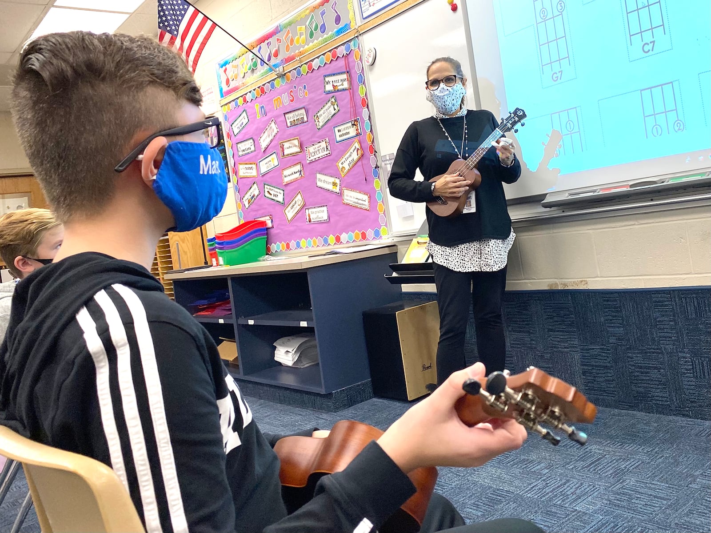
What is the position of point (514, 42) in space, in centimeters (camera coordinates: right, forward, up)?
(69, 252, 98)

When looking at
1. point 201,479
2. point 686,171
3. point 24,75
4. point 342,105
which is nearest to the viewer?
point 201,479

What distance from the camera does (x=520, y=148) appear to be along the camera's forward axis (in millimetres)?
2592

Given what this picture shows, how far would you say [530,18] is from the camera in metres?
2.44

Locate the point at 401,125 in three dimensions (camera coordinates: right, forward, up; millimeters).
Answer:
(251, 3123, 766)

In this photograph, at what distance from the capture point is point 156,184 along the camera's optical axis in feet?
2.54

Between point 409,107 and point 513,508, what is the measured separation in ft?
6.74

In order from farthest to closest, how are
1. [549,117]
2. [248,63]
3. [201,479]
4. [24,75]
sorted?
[248,63]
[549,117]
[24,75]
[201,479]

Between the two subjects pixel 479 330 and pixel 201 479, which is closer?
pixel 201 479

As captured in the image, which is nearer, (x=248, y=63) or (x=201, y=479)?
(x=201, y=479)

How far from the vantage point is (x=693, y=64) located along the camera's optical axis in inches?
79.3

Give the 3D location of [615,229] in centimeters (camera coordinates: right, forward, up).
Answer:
(104, 231, 15)

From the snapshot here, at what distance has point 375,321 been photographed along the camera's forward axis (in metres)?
3.07

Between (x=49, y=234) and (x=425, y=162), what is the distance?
1.52 m

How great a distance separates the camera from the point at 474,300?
2.52 m

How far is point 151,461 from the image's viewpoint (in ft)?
1.77

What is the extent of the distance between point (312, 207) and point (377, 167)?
685mm

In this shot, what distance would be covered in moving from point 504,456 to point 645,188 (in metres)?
1.12

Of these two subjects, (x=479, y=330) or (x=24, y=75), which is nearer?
(x=24, y=75)

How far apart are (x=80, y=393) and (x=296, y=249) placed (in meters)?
3.50

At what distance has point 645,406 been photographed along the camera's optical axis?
7.54ft

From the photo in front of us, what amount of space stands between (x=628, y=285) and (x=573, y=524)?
1069mm

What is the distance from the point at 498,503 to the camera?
1.79m
